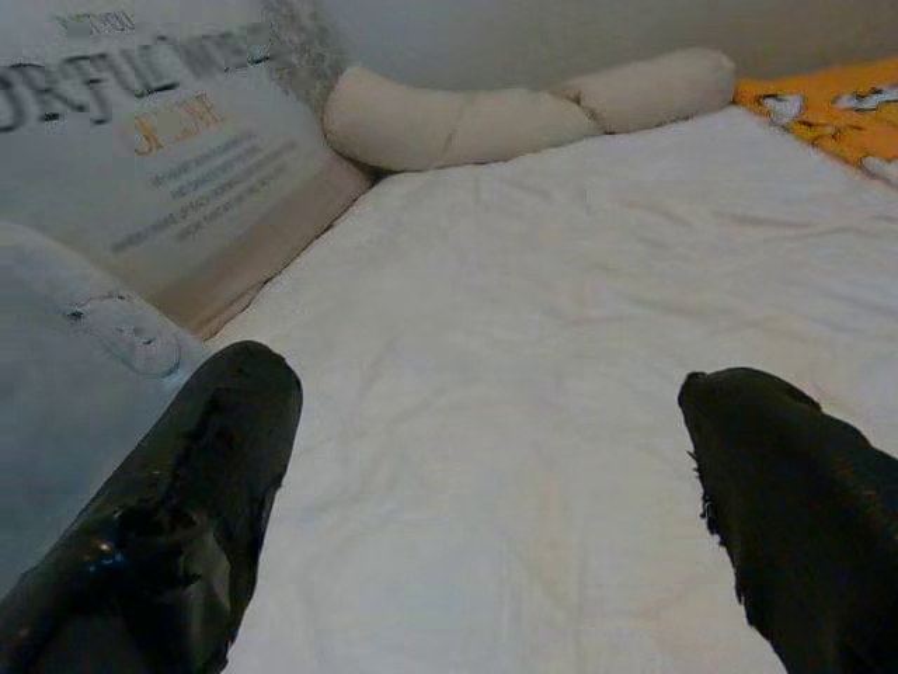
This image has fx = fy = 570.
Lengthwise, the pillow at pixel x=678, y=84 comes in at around 24.8 centimetres.
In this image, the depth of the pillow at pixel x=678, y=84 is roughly 94.9 centimetres.
